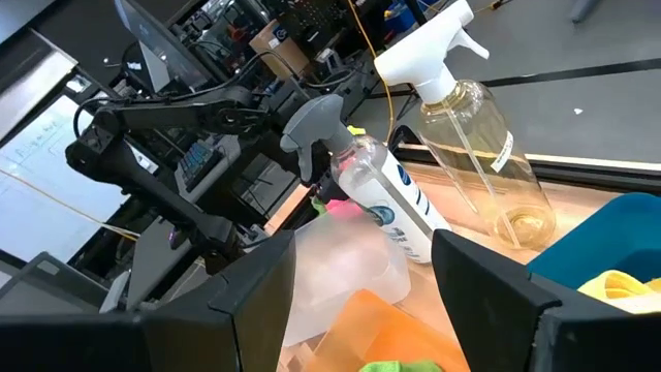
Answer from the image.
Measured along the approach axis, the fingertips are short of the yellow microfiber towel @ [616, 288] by 11.8 centimeters.
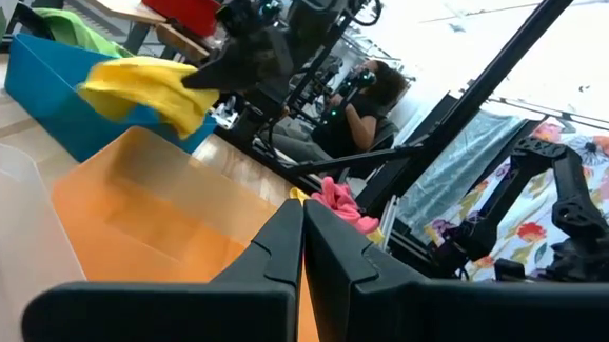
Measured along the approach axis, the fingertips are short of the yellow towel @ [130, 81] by 30.9 centimeters.
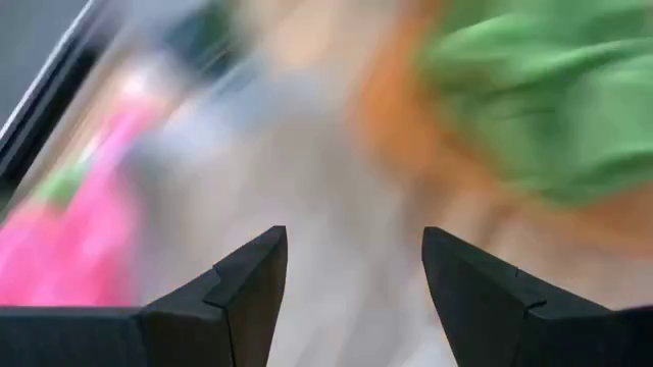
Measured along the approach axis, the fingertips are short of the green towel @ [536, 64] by 15.1 centimeters.
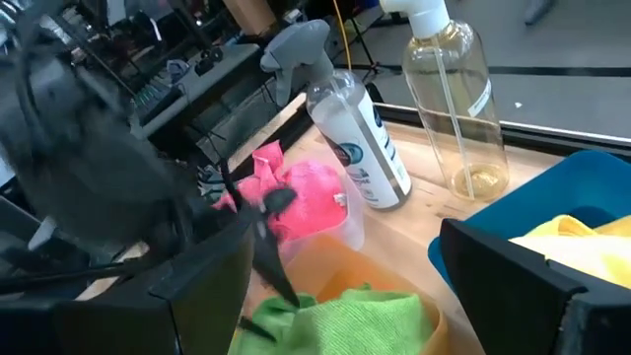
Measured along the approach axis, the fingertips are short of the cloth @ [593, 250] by 9.9 centimeters.
